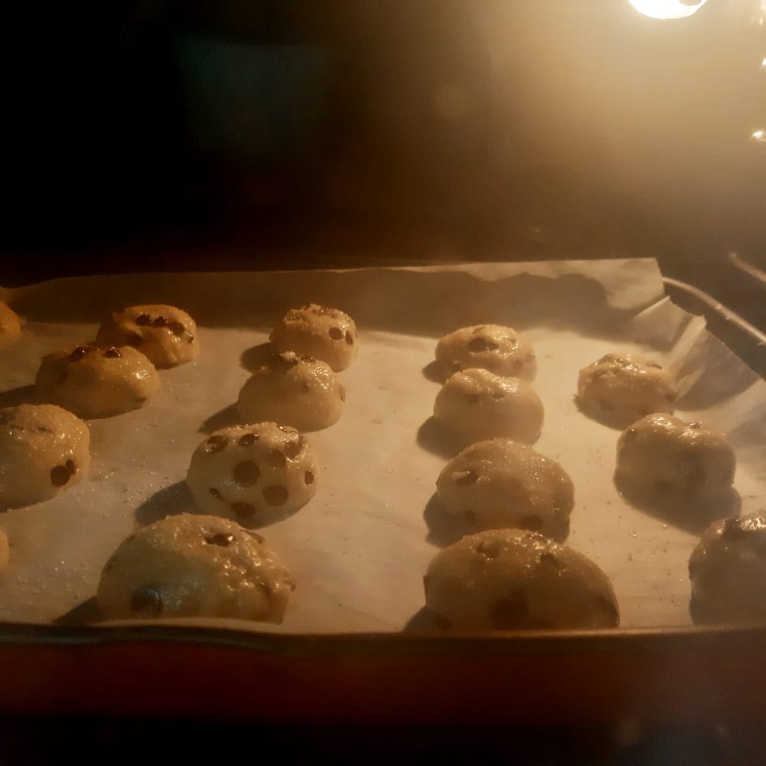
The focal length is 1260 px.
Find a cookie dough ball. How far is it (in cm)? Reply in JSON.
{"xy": [194, 573], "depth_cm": 32.8}
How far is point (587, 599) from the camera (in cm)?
32.0
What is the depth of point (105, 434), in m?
0.42
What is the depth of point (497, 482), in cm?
37.2
